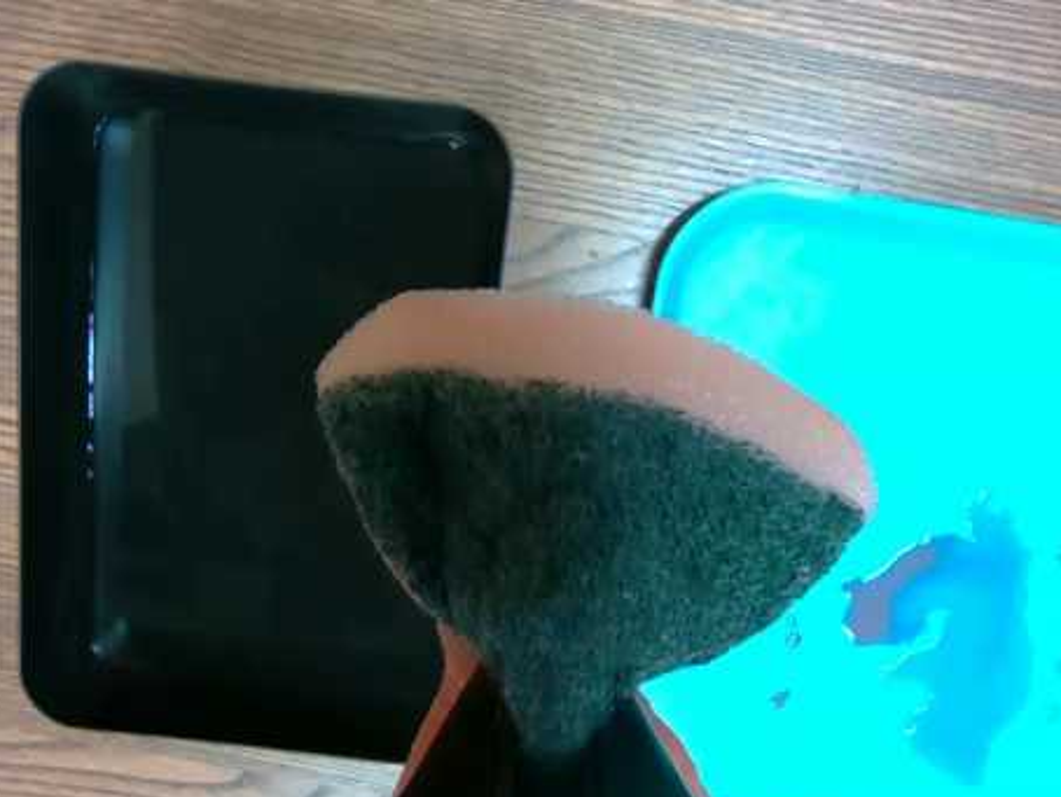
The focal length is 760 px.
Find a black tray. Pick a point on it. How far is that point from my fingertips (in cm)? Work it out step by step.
Where the fingertips would meet: at (540, 692), depth ≈ 9.5 cm
Black tray: at (239, 209), depth ≈ 32.5 cm
Forward = object depth - fingertip depth = 32.5 - 9.5 = 23.0 cm
Right of the fingertips ≈ -13.2 cm
Down from the fingertips ≈ -12.6 cm
Total distance = √(forward² + right² + down²) = √(23.0² + (-13.2)² + (-12.6)²) = 29.4 cm
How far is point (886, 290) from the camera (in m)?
0.329
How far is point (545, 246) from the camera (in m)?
0.330
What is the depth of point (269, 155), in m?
0.321
